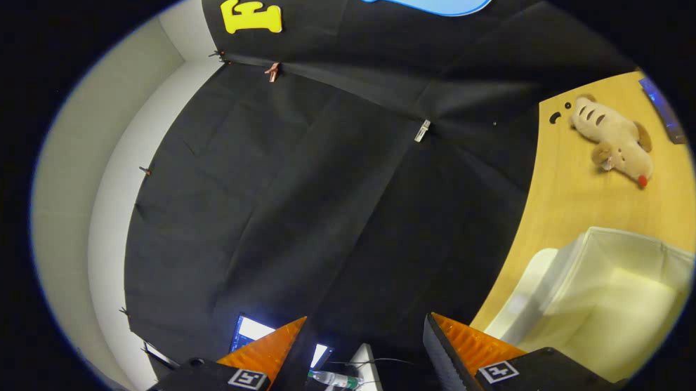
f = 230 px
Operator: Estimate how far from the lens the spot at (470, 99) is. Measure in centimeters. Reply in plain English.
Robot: The range from the camera to the spot at (470, 99) is 71.3 cm.
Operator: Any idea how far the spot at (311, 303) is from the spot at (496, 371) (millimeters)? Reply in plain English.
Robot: The distance separating the spot at (311, 303) and the spot at (496, 371) is roughly 862 mm.
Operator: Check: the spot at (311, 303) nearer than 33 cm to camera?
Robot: No
